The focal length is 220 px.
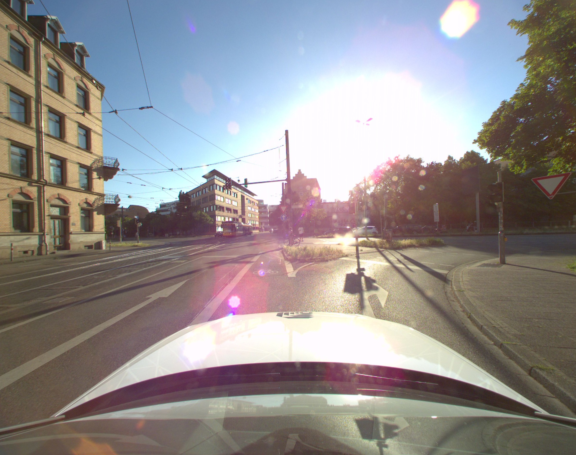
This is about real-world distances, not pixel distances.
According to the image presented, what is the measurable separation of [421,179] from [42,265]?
58389 millimetres

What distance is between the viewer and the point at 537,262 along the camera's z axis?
25.1 feet

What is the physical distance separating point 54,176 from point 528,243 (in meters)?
34.7

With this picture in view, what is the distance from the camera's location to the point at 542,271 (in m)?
5.97

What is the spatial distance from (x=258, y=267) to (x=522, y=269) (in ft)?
27.4

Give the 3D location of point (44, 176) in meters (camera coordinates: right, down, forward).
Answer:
(-16.93, -3.47, 15.67)

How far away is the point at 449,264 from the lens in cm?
843

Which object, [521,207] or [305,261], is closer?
[305,261]

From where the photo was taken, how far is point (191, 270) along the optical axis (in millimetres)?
8013

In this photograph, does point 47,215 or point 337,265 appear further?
point 47,215

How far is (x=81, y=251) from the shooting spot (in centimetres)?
1735

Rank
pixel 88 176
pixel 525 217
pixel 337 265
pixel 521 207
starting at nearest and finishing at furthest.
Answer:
1. pixel 337 265
2. pixel 88 176
3. pixel 521 207
4. pixel 525 217

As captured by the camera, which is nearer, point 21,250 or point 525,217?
point 21,250

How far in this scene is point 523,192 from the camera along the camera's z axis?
3365cm

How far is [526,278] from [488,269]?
1332mm

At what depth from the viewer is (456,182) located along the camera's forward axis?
38.4 m

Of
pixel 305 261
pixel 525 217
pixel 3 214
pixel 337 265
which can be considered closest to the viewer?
pixel 337 265

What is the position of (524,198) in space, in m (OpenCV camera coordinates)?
(36.21, -4.32, 33.17)

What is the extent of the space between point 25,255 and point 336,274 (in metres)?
19.6

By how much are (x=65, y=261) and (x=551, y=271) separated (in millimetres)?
20665

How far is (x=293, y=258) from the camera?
1050 cm

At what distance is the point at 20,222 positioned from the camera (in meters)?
14.7

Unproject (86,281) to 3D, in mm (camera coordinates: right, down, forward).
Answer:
(-5807, 1555, 6484)
